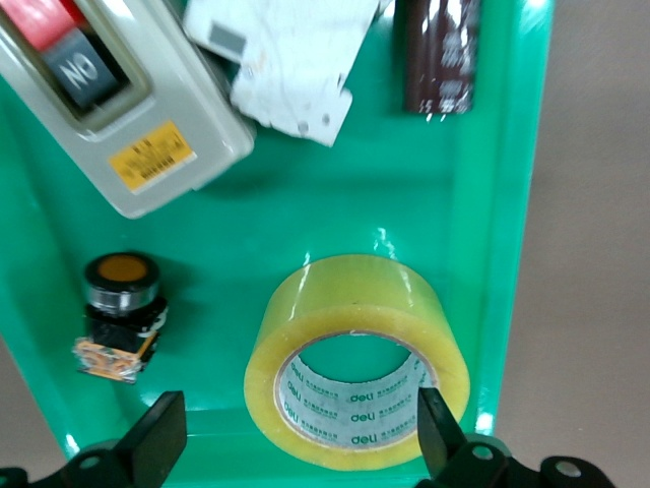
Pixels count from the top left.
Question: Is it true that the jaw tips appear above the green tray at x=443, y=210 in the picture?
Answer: No

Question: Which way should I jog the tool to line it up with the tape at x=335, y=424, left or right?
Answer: Right

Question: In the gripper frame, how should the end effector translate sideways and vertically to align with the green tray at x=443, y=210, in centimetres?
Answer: Right by 6.9 cm / up by 7.8 cm

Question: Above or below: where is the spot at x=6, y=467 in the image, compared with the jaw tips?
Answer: Below

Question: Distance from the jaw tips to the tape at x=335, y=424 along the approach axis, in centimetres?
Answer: 5.7 cm

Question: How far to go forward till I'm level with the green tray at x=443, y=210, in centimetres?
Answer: 4.4 cm

